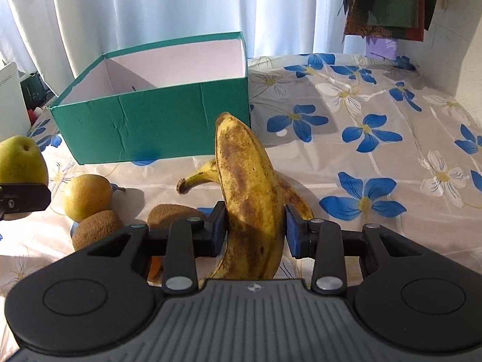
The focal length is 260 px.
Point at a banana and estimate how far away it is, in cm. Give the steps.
Position in the image: (252, 194)
Endpoints: (223, 195), (282, 197)
Size in pixels = √((282 - 223)² + (197 - 195)²) = 59 px
Actual size ≈ 3.0 cm
Distance from the camera = focal length × actual size / size in pixels = 260 × 3.0 / 59 = 13.2 cm
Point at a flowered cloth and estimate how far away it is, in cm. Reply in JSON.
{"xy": [371, 144], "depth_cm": 34.7}
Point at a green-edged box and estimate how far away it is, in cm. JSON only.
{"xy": [149, 101], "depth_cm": 28.3}
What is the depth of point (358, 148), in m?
0.34
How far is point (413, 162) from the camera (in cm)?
31.3
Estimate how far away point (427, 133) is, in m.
0.36
